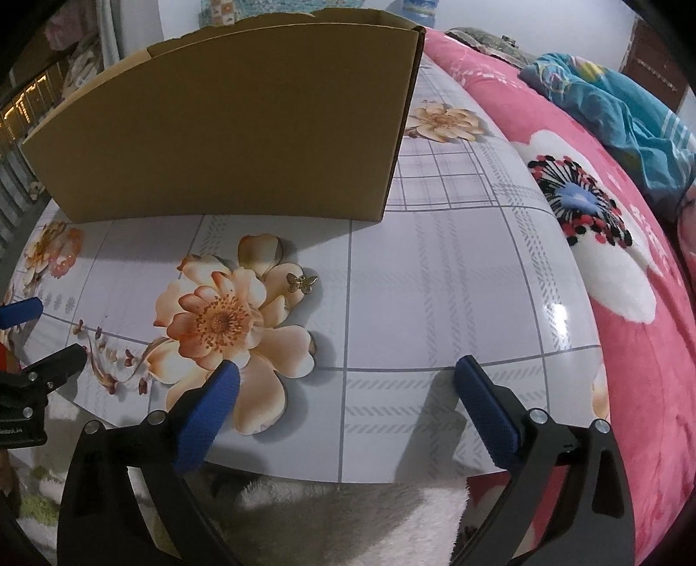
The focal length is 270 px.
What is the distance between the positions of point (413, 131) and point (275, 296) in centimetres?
19.2

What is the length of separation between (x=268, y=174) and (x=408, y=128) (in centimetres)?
16.0

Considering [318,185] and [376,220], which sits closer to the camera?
[318,185]

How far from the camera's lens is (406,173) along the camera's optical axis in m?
0.181

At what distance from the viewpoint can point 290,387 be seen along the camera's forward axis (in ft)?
0.376

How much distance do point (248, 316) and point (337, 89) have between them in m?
0.113

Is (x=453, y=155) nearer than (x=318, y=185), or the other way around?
(x=318, y=185)

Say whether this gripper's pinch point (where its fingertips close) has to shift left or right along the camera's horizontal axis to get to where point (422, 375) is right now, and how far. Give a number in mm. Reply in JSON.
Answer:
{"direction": "right", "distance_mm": 35}

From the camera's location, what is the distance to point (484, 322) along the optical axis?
0.398ft

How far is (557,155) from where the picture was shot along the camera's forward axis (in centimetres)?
18.0

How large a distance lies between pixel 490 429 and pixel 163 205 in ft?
0.716

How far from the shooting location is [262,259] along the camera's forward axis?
0.145 m

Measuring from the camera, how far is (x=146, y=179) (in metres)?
0.123

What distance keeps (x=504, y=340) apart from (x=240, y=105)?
0.164 meters

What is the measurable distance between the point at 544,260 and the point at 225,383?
18.1 centimetres

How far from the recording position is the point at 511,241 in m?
0.138

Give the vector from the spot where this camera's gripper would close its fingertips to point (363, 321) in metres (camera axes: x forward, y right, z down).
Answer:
(0.001, 0.008, -0.020)

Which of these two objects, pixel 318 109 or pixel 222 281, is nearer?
pixel 318 109

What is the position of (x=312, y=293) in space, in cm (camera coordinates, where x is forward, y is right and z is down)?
(13.7, -1.6, 0.3)

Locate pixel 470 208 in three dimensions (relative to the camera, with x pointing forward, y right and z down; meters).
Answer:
(0.155, 0.082, -0.052)

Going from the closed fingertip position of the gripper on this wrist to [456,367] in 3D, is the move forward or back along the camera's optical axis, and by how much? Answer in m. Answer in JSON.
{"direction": "back", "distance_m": 0.021}

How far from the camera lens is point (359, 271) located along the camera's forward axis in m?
0.144

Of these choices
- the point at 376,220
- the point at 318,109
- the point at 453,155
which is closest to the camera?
the point at 318,109

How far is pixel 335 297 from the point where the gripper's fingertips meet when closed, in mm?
33

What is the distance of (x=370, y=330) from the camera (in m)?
0.128

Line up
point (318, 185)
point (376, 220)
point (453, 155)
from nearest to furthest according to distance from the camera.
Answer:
point (318, 185) → point (376, 220) → point (453, 155)

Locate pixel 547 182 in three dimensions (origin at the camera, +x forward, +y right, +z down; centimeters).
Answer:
(17.7, 18.5, -9.6)
